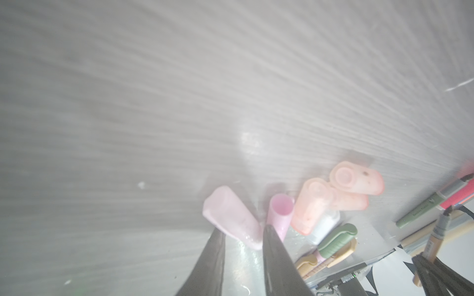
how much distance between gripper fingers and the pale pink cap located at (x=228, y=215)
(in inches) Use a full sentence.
The separation between the fingertips and the pale pink cap located at (x=228, y=215) measures 1.0 inches.
